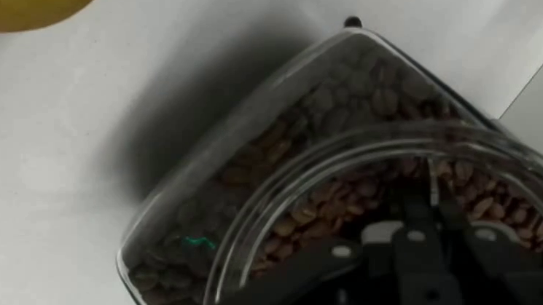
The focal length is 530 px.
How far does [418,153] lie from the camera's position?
148 mm

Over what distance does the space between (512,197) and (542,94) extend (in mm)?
244

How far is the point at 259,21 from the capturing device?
0.827 feet

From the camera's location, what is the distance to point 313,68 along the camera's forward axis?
0.616 ft

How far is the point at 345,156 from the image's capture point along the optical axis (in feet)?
0.49

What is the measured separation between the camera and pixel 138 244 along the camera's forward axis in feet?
0.63

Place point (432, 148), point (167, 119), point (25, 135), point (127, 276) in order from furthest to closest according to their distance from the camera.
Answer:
point (167, 119) > point (25, 135) > point (127, 276) > point (432, 148)

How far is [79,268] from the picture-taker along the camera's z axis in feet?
0.90

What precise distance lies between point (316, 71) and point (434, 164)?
2.25 inches

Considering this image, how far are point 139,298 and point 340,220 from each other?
75 mm

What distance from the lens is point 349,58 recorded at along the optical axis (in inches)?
7.25

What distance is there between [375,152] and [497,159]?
0.03 metres

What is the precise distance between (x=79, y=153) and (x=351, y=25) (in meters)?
0.14

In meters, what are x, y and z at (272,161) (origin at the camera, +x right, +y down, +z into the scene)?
(0.001, 0.003, 0.179)

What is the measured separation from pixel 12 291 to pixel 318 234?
0.17 metres

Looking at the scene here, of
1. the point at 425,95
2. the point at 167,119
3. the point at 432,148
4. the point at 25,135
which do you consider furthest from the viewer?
the point at 167,119

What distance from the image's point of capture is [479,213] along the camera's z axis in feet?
0.50

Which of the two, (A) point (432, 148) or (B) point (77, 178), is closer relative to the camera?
(A) point (432, 148)

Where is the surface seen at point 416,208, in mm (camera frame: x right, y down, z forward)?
(39, 15, 141)

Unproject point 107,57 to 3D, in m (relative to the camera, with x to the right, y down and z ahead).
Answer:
(-0.067, -0.040, 0.230)

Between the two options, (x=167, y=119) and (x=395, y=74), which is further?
(x=167, y=119)

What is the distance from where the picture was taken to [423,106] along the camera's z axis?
0.554 ft

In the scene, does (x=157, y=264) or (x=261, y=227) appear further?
(x=157, y=264)
